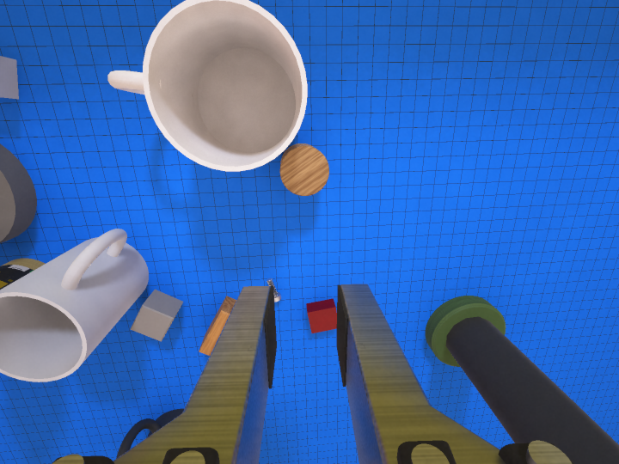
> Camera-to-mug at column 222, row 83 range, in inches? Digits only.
10.1
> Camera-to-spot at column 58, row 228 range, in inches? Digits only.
11.5
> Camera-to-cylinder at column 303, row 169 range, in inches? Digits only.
9.7
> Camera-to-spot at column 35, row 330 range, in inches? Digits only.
9.9
